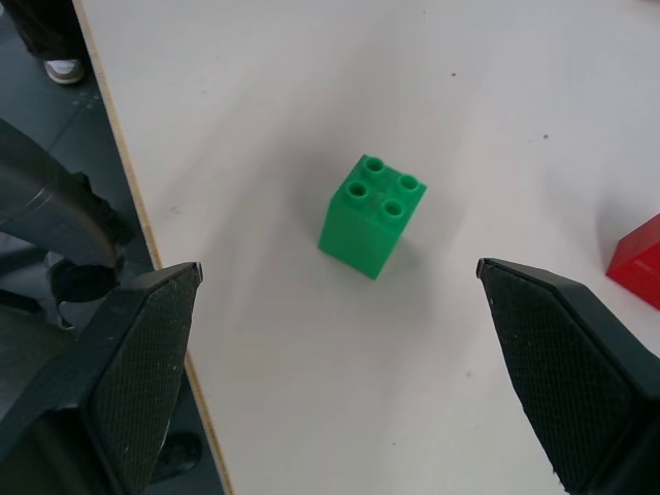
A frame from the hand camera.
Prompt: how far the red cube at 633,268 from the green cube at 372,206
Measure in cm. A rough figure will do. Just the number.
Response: 13

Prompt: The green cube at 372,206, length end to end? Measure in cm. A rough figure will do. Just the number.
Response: 5

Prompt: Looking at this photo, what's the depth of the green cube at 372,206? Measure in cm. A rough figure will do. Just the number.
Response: 16

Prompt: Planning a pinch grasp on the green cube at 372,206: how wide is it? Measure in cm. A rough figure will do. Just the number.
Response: 3

